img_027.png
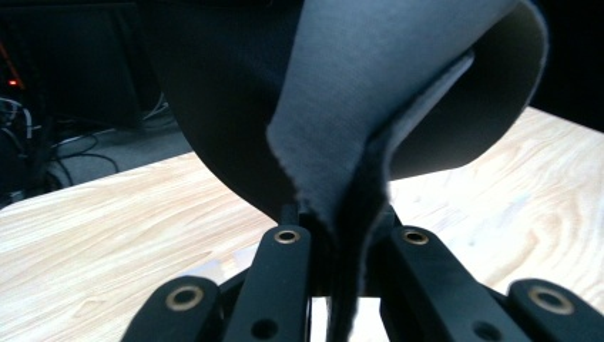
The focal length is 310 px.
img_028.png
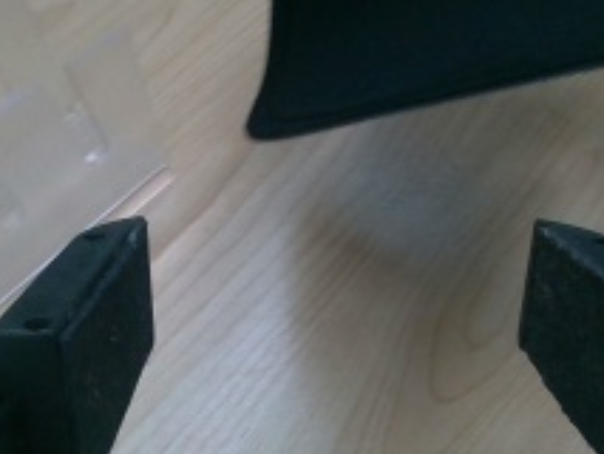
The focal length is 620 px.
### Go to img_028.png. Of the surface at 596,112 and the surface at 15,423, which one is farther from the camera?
The surface at 596,112.

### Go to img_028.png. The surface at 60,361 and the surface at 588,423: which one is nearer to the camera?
The surface at 60,361.

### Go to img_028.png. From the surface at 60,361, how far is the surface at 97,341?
1.1 centimeters.

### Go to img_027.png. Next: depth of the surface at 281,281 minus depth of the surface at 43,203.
-29.1 centimeters.

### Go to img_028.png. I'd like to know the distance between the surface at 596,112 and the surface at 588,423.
34.4 centimeters.

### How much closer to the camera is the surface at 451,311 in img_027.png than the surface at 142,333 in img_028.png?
5.2 centimeters.

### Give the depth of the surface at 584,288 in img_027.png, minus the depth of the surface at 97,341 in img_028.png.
28.6 centimeters.

